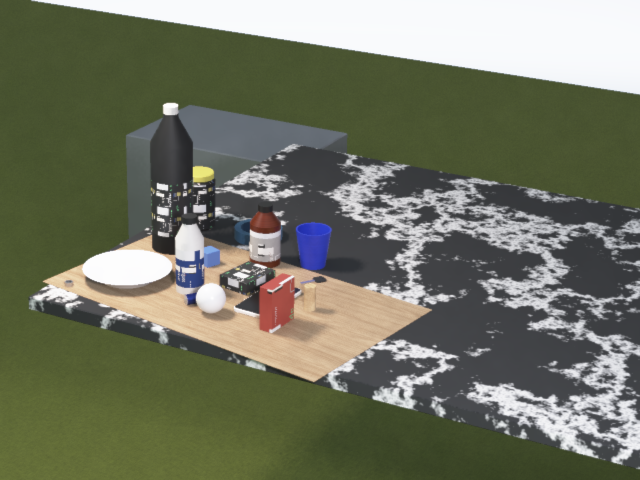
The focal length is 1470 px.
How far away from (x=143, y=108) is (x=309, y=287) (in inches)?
158.48

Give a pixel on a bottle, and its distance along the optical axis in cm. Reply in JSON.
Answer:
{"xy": [189, 256], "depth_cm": 285.4}

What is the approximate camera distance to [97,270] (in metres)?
2.962

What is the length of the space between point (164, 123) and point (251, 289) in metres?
0.392

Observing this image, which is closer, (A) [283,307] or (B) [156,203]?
(A) [283,307]

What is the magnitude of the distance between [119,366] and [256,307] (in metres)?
1.615

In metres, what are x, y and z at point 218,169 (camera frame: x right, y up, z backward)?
(-0.328, 0.228, -4.761)

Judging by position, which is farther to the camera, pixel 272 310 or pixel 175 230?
pixel 175 230

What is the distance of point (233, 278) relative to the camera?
289.9 cm

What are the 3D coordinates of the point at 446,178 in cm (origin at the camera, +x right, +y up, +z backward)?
(30.5, 14.8, -354.6)

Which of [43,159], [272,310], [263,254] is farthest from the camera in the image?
[43,159]

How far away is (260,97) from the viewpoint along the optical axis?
690.2 cm

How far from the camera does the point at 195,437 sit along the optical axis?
3973 millimetres

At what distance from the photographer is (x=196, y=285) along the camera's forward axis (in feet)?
9.455

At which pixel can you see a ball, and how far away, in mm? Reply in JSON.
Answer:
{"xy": [211, 298], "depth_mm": 2777}

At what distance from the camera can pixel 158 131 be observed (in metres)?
2.997

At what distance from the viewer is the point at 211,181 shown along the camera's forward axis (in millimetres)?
3167

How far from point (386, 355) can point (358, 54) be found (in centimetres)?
512.3

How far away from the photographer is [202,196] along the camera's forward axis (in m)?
3.161
